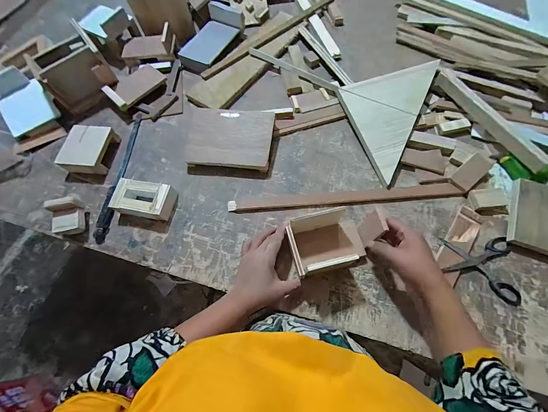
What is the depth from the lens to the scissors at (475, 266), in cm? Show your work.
Opposite edges: (439, 238), (520, 304)
Physical span across the line of sight ≈ 17.9 cm
Span in pixels = sqrt((520 - 439)^2 + (304 - 238)^2) = 104 px
Focal length ≈ 250 px
Distance = focal length * physical span / span in pixels = 250 * 17.9 / 104 = 43.0 cm
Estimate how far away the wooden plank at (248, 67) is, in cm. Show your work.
Opposite edges: (190, 102), (291, 16)
Physical span across the line of sight ≈ 34.0 cm
Span in pixels = sqrt((291 - 190)^2 + (102 - 16)^2) = 133 px
Distance = focal length * physical span / span in pixels = 250 * 34.0 / 133 = 63.9 cm
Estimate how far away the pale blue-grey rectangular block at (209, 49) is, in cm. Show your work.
Opposite edges: (185, 67), (227, 25)
Physical span across the line of sight ≈ 15.6 cm
Span in pixels = sqrt((227 - 185)^2 + (67 - 25)^2) = 59 px
Distance = focal length * physical span / span in pixels = 250 * 15.6 / 59 = 66.1 cm
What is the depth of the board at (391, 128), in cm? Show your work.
Opposite edges: (359, 82), (388, 186)
Physical span across the line of sight ≈ 23.8 cm
Span in pixels = sqrt((388 - 359)^2 + (186 - 82)^2) = 108 px
Distance = focal length * physical span / span in pixels = 250 * 23.8 / 108 = 55.1 cm
